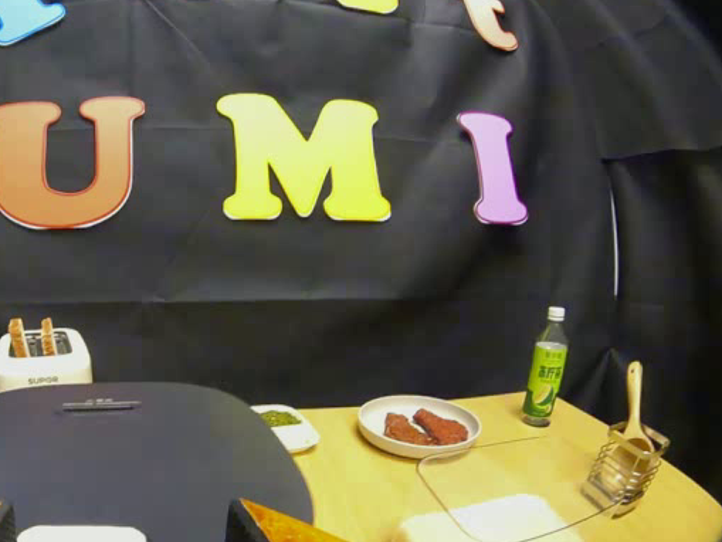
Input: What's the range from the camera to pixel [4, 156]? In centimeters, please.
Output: around 61.5 cm
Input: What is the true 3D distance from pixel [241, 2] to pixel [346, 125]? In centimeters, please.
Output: around 37.6 cm
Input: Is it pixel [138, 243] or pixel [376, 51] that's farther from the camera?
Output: pixel [376, 51]
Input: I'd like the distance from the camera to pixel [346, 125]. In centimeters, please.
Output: around 88.9 cm
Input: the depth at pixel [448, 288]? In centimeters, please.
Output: around 96.3 cm
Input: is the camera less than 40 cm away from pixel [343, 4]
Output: nope
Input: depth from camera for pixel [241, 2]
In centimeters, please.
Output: around 80.4 cm
